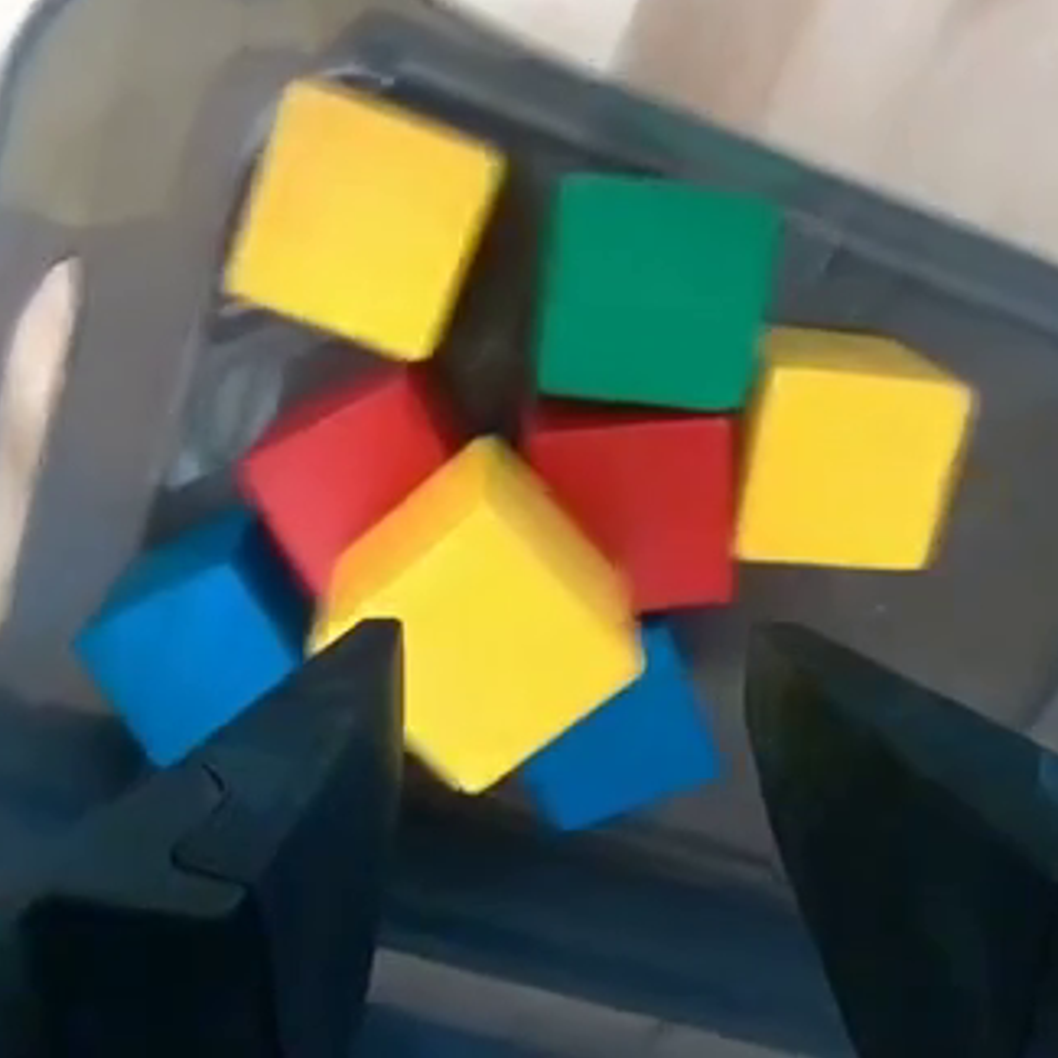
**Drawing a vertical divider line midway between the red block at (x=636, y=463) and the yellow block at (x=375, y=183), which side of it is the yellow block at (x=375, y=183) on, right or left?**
left

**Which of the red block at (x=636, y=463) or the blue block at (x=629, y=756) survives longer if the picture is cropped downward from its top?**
the blue block

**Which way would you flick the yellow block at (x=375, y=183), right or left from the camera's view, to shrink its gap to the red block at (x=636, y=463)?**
right

